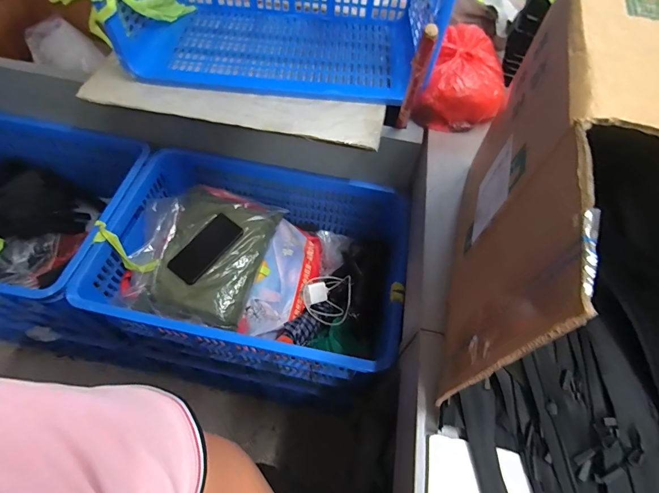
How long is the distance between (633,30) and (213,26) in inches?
31.65

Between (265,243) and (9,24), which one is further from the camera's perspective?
(9,24)

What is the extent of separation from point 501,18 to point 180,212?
34.54 inches

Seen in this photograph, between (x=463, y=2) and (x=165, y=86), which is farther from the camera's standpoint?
(x=463, y=2)

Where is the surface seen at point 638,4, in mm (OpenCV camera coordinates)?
(303, -238, 355)

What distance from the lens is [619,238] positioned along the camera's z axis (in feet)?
1.576

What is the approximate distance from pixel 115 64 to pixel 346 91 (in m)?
0.476

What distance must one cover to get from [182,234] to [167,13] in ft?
1.598

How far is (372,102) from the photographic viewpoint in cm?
74.0

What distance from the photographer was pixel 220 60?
2.550 ft

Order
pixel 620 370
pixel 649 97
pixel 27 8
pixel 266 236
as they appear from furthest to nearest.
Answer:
pixel 27 8 > pixel 266 236 > pixel 620 370 > pixel 649 97

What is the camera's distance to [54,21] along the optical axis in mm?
976

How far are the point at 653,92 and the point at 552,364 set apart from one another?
0.301 meters

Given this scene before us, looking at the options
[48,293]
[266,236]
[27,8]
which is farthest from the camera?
[27,8]

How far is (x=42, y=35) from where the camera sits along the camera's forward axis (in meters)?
0.970

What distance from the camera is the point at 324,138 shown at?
0.690m

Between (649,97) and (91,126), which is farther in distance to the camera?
(91,126)

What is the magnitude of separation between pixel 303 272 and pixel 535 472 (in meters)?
0.598

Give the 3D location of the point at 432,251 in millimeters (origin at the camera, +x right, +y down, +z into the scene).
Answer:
(165, 8, 578)

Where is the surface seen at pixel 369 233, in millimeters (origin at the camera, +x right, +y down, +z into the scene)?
(101, -34, 918)

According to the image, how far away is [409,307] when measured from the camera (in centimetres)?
61.6

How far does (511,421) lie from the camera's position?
0.427 m

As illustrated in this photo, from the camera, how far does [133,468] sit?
8.77 inches
